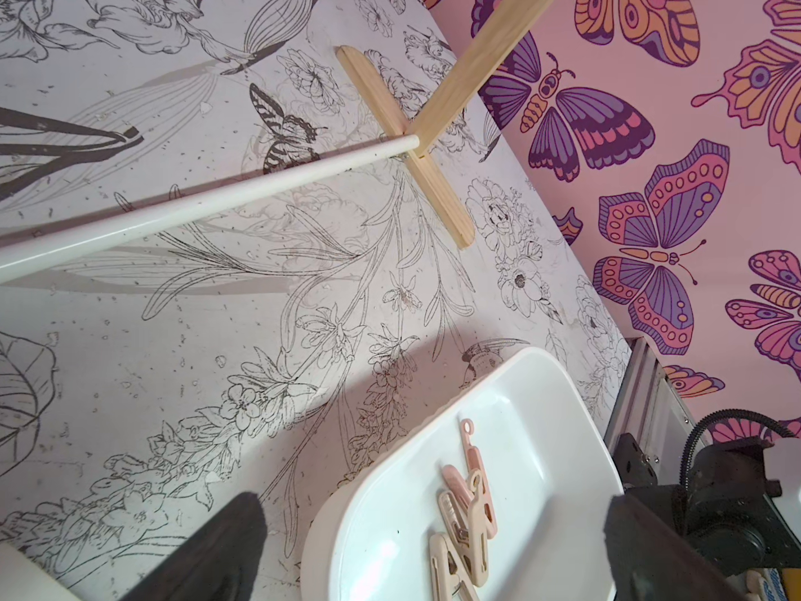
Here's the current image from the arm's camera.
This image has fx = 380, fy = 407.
**Question:** Does the white plastic tray located at (547, 593) appear on the left or right relative to the tool tip?
**Answer:** Right.

**Question:** Could you tell me the side and height adjustment to line the gripper up with the clothespeg located at (450, 579)?
**Answer:** Right 0 in; down 7 in.

**Question:** 7 in forward along the gripper axis — would that still leave it short of the white plastic tray located at (547, 593)?
**Answer:** No.

**Question:** What's the along-axis gap between the gripper tips and the clothespeg located at (450, 579)?
**Answer:** 3 in.

